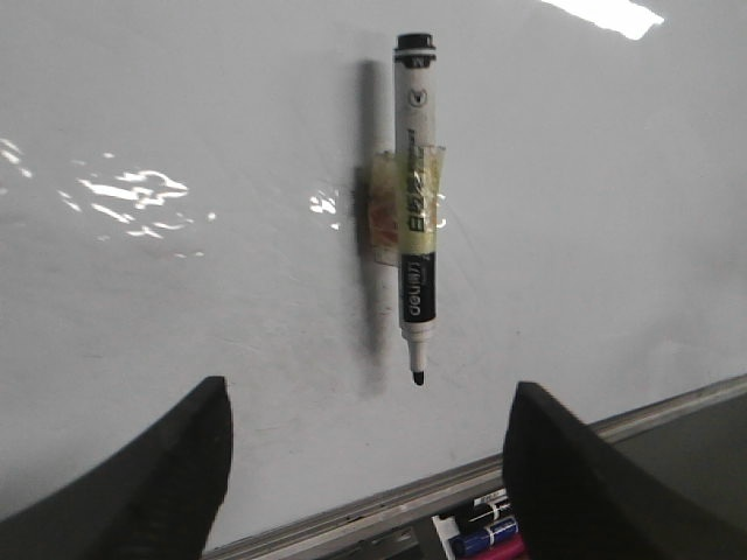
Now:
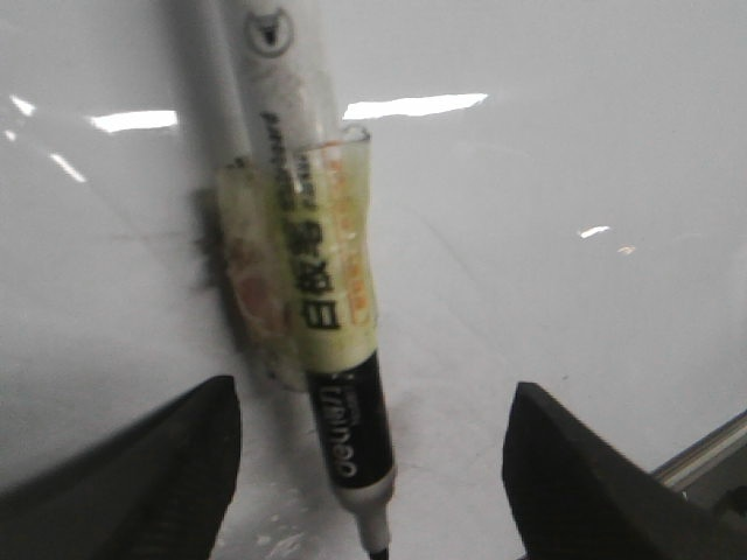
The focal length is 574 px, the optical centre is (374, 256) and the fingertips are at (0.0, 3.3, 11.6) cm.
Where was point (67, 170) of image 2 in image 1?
[310, 146]
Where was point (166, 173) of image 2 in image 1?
[346, 156]
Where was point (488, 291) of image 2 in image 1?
[480, 260]
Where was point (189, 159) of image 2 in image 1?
[357, 151]
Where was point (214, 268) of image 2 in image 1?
[356, 207]
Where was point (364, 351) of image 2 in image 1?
[433, 247]
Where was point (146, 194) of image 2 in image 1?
[337, 164]
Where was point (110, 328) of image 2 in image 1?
[309, 224]
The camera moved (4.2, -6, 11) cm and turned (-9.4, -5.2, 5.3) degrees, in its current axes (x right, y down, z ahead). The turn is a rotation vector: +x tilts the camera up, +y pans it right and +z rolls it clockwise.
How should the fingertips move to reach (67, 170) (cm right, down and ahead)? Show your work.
Match in image 1: (310, 146)
Lens distortion: small
Corrected for the turn = (310, 146) rotated by (9.4, 5.2, -5.3) degrees = (346, 50)
Shift in x = 346 - 67 = 279 px
Pixels from centre = 346 - 374 = -28 px
Depth = (focal length · move right - pixels from centre · move ahead) / shift = (574 · 4.2 - (-28) · 11) / 279 = (2410.8 - (-308)) / 279 = 2718.8 / 279 = 9.7 cm
Right of the camera = (x - centre x) · depth / focal length = (67 - 374) · 9.7 / 574 = -5.2 cm
Down from the camera = (y - centre y) · depth / focal length = (170 - 256) · 9.7 / 574 = -1.5 cm
From the fingertips = (right, down, depth) - fingertips = (-5.2, -1.5, 9.7) - (0.0, 3.3, 11.6) = (-5.2, -4.8, -1.9) cm
Would the fingertips close on that exact spot? no
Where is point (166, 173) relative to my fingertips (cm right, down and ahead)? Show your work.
Match in image 1: (346, 156)
Lens distortion: small
Corrected for the turn = (346, 156) rotated by (9.4, 5.2, -5.3) degrees = (384, 56)
Shift in x = 384 - 166 = 218 px
Pixels from centre = 384 - 374 = 10 px
Depth = (focal length · move right - pixels from centre · move ahead) / shift = (574 · 4.2 - 10 · 11) / 218 = (2410.8 - 110) / 218 = 2300.8 / 218 = 10.6 cm
Right of the camera = (x - centre x) · depth / focal length = (166 - 374) · 10.6 / 574 = -3.8 cm
Down from the camera = (y - centre y) · depth / focal length = (173 - 256) · 10.6 / 574 = -1.5 cm
From the fingertips = (right, down, depth) - fingertips = (-3.8, -1.5, 10.6) - (0.0, 3.3, 11.6) = (-3.8, -4.8, -1.0) cm
Would the fingertips close on that exact spot? no
